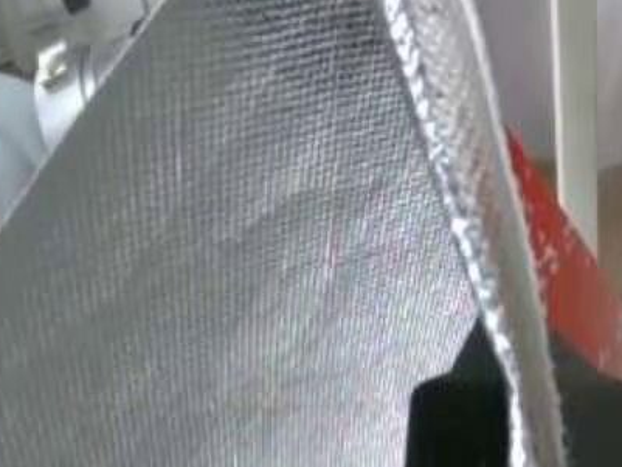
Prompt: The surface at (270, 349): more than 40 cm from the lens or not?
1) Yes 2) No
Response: 2) No

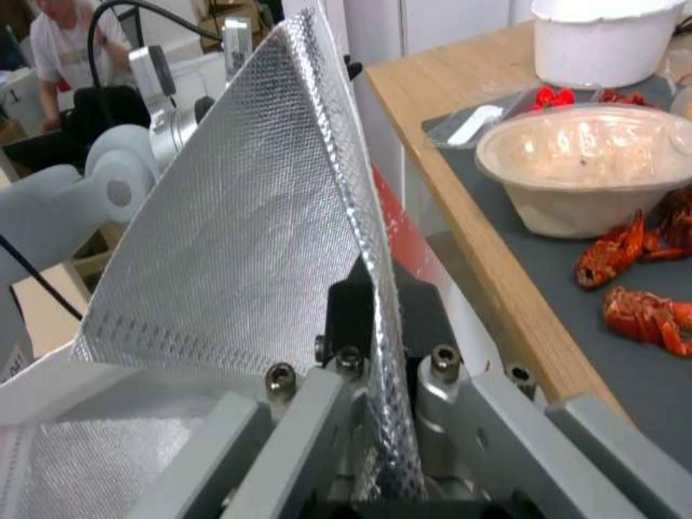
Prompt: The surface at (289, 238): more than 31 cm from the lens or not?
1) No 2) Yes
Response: 1) No

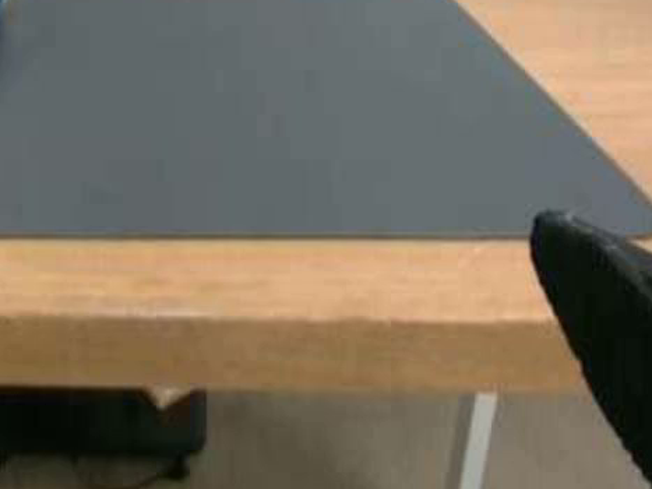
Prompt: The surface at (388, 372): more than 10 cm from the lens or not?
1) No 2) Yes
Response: 2) Yes

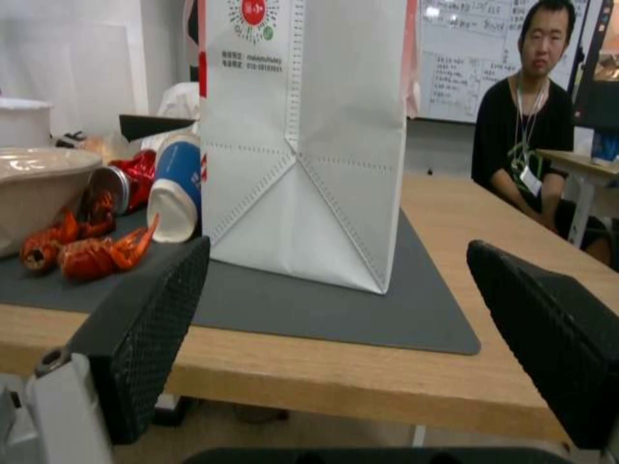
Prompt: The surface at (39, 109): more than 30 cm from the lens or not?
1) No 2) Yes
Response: 2) Yes

